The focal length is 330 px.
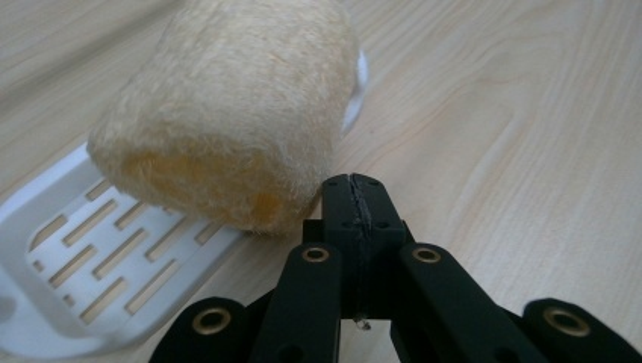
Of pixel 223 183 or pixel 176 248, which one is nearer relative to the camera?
pixel 223 183

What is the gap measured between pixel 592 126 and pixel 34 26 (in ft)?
0.926

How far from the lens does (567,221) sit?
0.446 ft

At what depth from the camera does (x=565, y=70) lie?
17.2cm

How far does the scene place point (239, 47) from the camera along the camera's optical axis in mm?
88

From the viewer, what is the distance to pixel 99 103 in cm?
14.9

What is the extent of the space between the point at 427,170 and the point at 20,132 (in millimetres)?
177

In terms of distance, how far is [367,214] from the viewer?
0.084 metres

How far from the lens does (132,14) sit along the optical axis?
173mm

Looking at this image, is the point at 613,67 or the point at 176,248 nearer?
the point at 176,248

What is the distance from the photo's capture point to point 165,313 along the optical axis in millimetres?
111

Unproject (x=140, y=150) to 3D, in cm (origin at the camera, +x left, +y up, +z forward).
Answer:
(4.6, 0.8, 8.3)

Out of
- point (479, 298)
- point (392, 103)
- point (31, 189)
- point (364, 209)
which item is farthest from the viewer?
point (392, 103)

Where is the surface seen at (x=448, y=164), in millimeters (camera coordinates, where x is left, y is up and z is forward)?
(-56, 8, 144)

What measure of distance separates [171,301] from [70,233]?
0.158 feet

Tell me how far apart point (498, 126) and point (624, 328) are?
0.299ft

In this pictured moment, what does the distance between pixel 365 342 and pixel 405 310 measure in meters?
0.042

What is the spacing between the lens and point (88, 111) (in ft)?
0.481

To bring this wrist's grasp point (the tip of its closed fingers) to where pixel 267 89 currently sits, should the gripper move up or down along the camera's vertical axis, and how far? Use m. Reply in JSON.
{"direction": "up", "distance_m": 0.031}

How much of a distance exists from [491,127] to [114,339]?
17.1cm

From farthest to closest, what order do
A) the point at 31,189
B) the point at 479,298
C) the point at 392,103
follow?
the point at 392,103
the point at 31,189
the point at 479,298

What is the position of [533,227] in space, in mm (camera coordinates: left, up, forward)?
(-87, -19, 134)

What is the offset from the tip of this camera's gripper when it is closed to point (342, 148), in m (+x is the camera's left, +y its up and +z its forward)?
(0.000, 0.022, 0.031)

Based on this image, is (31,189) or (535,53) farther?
(535,53)

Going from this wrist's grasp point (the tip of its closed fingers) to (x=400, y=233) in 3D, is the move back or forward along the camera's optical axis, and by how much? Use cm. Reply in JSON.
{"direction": "back", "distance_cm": 3.6}

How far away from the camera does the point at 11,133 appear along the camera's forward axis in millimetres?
140

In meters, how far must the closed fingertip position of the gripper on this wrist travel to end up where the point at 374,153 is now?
0.040
